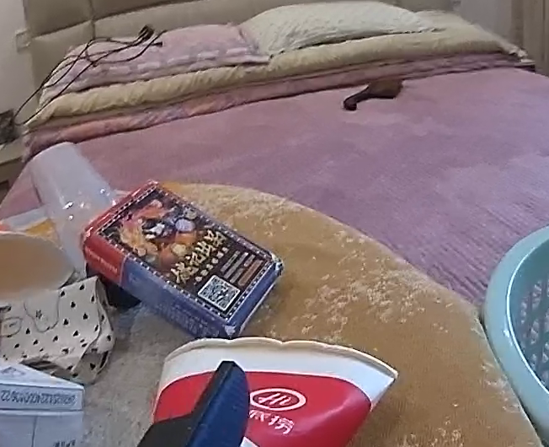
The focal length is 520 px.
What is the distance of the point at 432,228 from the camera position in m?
0.71

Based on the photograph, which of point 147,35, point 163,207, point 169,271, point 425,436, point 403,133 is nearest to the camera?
point 425,436

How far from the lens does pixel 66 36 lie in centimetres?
192.6

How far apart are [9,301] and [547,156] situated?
94.7 centimetres

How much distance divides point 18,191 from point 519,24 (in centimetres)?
243.6

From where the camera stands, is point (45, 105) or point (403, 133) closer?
point (403, 133)

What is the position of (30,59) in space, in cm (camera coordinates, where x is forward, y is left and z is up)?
(197.2, 107.7, 68.2)

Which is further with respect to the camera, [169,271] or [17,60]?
[17,60]

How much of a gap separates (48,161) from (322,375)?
0.862 ft

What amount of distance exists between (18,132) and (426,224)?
2.08 meters

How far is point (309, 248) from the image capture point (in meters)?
0.30

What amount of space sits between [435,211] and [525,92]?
35.11 inches

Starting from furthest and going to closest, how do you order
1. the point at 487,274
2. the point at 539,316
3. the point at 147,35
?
the point at 147,35, the point at 487,274, the point at 539,316

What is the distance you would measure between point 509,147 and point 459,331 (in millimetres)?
869

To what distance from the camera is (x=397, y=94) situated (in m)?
1.48

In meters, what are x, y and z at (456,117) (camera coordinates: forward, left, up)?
(1.196, -0.437, 0.264)

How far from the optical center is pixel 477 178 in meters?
0.85

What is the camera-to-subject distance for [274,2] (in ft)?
6.68

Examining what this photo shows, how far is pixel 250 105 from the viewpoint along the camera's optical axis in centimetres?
154.7

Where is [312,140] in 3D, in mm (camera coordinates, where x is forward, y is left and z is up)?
(1156, -83, 186)

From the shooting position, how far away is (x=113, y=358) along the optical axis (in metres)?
0.25

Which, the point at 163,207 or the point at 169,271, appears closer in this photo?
the point at 169,271

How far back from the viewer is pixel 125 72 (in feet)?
5.13
